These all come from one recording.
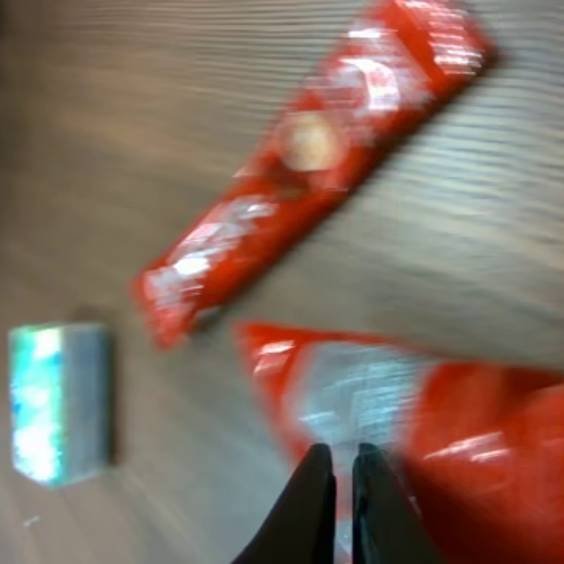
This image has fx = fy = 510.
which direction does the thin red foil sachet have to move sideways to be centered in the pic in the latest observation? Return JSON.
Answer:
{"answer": "left"}
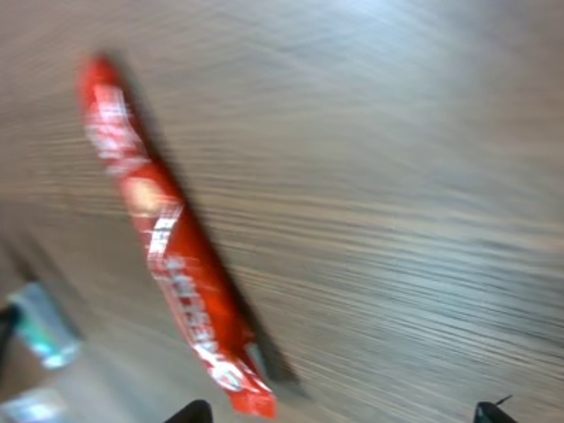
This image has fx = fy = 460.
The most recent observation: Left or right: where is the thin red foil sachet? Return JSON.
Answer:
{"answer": "left"}
